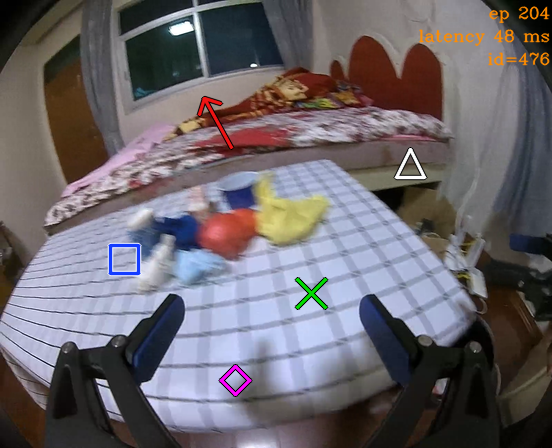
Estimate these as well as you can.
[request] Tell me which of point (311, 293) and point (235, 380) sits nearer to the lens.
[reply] point (235, 380)
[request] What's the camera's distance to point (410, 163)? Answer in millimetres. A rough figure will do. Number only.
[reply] 688
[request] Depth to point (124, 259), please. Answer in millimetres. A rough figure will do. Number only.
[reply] 340
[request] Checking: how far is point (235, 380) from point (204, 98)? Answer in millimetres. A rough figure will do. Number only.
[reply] 2119
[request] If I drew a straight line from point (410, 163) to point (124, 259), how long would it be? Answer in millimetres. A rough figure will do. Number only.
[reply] 983
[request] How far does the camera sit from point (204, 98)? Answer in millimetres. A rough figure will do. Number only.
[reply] 1616
